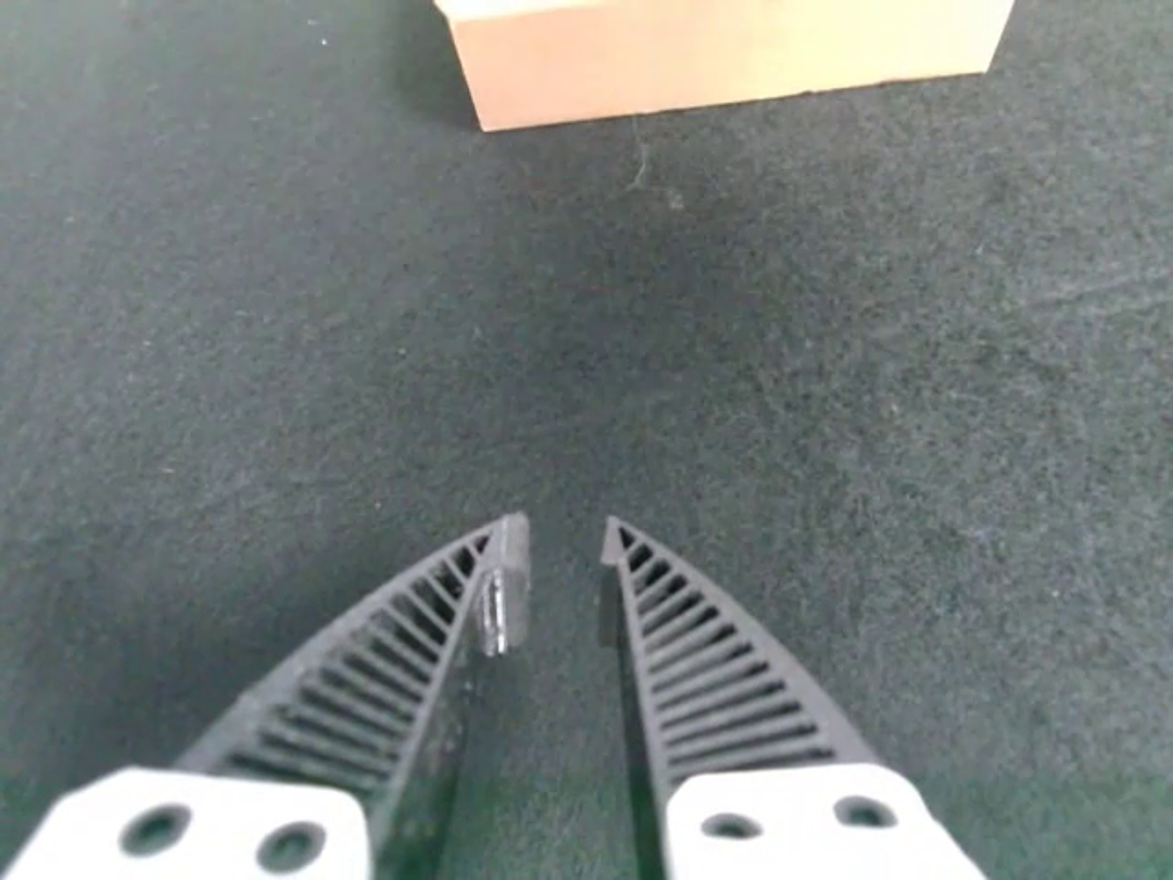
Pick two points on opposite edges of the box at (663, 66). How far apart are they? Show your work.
True size ≈ 14.8 cm
Endpoints: (462, 66), (988, 66)
Size in pixels = 988 - 462 = 526 px
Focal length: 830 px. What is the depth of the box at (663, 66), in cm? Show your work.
Depth = focal length × true size / size in pixels = 830 × 14.8 / 526 = 23.4 cm
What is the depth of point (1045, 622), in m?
0.163
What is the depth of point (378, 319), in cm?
21.8
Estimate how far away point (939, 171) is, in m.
0.219
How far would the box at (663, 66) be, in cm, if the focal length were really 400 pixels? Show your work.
Depth = focal length × true size / size in pixels = 400 × 14.8 / 526 = 11.3 cm
